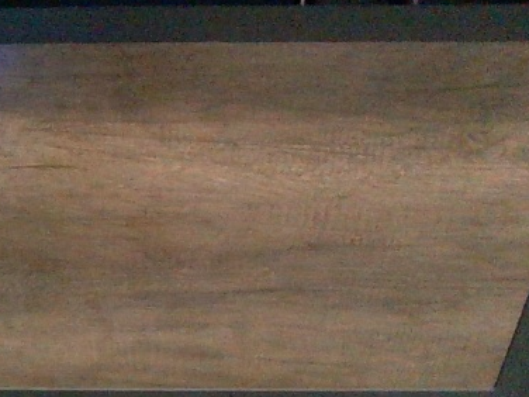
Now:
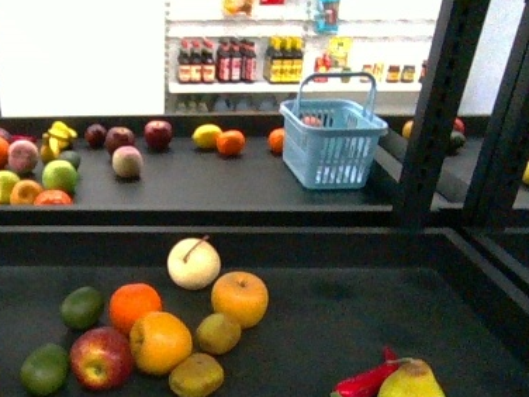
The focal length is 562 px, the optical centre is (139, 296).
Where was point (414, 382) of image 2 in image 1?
out of view
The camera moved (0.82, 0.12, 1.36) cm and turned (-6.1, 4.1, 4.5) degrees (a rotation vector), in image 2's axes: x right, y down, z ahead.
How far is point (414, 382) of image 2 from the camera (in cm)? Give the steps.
Same point in image 1: out of view, so can't triangulate
Depth by eye ~ 67.2 cm
